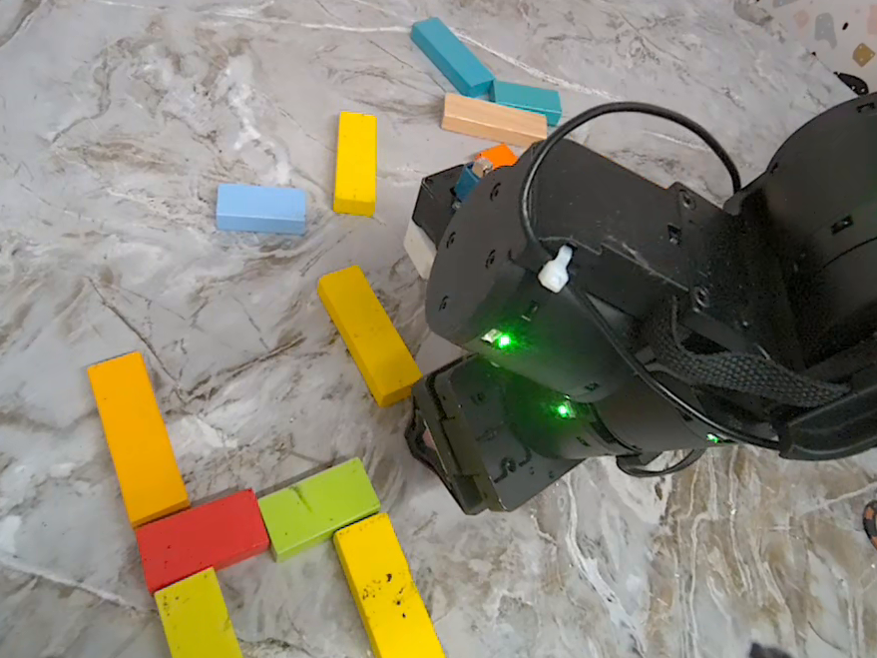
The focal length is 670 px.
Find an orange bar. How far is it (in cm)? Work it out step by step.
Position in the image: (139, 434)
Edge pixels: (111, 360), (162, 517)
Apparent size = √((162 - 111)² + (517 - 360)²) = 165 px
True size ≈ 9.0 cm
Distance from the camera = focal length × true size / apparent size = 670 × 9.0 / 165 = 36.5 cm
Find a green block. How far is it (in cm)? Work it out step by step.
Position in the image: (316, 506)
Edge pixels: (268, 531), (371, 485)
Apparent size = √((371 - 268)² + (531 - 485)²) = 113 px
True size ≈ 5.8 cm
Distance from the camera = focal length × true size / apparent size = 670 × 5.8 / 113 = 34.4 cm
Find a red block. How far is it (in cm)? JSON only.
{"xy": [202, 537], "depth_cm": 33.6}
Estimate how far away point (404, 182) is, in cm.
51.5
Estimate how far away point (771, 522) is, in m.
0.416
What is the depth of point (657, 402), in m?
0.213
